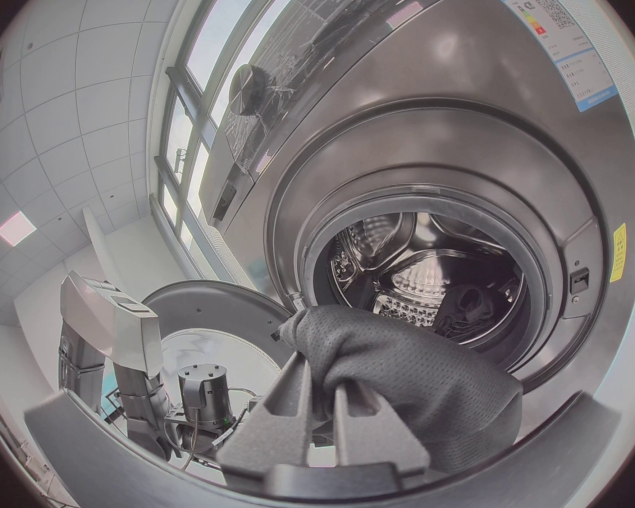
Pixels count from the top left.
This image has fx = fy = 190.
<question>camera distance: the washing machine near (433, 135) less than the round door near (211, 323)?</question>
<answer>Yes.</answer>
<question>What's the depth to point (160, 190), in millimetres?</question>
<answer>2788 millimetres.</answer>
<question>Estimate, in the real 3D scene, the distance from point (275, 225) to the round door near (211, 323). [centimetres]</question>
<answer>21.0 centimetres.</answer>
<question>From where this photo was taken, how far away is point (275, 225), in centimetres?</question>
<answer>26.7 centimetres.</answer>
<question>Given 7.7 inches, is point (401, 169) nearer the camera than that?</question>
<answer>Yes.</answer>
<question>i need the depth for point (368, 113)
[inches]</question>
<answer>4.9 inches.</answer>
